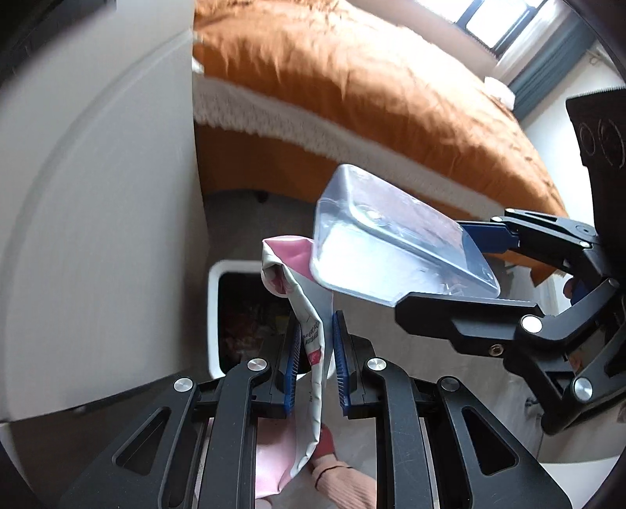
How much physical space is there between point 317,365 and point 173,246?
29.9cm

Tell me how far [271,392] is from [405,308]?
54 millimetres

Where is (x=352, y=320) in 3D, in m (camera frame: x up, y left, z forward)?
(-0.187, -0.126, 0.749)

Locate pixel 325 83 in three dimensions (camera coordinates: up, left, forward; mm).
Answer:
(314, -21, 337)

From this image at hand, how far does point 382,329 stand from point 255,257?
18.86 inches

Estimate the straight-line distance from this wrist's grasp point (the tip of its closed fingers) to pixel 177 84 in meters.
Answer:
0.26

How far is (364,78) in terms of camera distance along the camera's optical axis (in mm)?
365

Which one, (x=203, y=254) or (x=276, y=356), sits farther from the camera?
(x=203, y=254)

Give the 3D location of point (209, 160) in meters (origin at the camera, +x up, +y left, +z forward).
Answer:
(0.236, 0.242, 0.487)

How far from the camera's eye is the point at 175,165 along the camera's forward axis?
24.4cm

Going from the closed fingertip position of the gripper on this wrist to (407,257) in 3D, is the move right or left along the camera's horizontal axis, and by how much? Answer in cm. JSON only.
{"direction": "right", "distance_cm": 4.0}

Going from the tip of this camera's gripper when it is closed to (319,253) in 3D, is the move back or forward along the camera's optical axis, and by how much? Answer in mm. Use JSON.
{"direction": "back", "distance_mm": 43}

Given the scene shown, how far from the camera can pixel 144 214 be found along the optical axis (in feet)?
0.63

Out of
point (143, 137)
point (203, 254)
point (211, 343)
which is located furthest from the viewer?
point (203, 254)

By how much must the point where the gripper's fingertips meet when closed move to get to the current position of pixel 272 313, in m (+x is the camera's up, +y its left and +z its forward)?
(-0.103, 0.109, 0.497)

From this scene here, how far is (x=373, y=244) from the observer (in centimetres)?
9.2

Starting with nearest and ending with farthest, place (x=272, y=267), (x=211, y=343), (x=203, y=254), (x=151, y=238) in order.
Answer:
(x=272, y=267), (x=151, y=238), (x=211, y=343), (x=203, y=254)

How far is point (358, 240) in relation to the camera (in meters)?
0.09

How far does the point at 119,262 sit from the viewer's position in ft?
0.51

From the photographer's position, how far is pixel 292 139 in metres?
0.42

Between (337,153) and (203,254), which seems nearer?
(337,153)

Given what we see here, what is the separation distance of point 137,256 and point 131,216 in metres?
0.05

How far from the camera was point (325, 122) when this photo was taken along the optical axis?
15.22 inches

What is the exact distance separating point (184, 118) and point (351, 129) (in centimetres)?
30.1

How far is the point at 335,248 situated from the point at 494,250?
10.4cm

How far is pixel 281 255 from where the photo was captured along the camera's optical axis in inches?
4.50

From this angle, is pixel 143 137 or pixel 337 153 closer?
pixel 143 137
